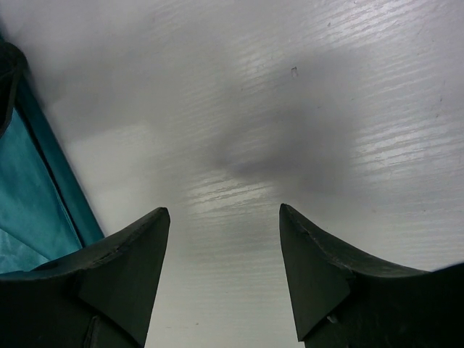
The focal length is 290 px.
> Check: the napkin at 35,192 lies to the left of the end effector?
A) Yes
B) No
A
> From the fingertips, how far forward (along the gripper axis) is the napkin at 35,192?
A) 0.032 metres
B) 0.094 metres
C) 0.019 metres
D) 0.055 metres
D
